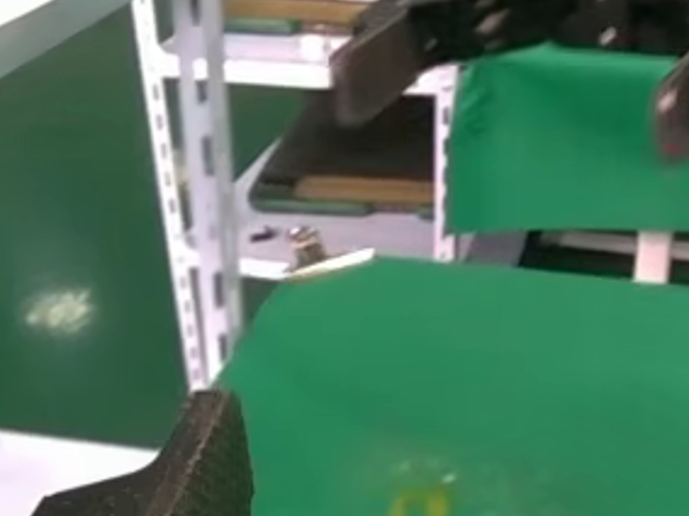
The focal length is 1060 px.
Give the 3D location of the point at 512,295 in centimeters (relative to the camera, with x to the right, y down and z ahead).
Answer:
(13.5, 3.0, 83.6)

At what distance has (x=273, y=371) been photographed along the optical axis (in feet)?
2.49

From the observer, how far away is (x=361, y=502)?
63.6cm

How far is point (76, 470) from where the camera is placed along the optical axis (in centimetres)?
91.4

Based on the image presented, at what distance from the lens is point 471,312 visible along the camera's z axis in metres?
0.82

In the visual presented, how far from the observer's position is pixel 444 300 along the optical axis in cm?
83.5

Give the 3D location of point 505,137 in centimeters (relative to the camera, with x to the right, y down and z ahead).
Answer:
(23.8, -17.5, 155.1)

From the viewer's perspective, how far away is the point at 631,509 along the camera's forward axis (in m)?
0.61

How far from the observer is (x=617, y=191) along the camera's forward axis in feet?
5.10

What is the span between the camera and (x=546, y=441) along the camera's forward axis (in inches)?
26.60

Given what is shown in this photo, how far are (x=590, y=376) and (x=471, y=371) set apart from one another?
8.6cm

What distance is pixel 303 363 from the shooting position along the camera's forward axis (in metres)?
0.77

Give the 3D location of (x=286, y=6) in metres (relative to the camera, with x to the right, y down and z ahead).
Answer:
(-0.102, -0.479, 2.117)
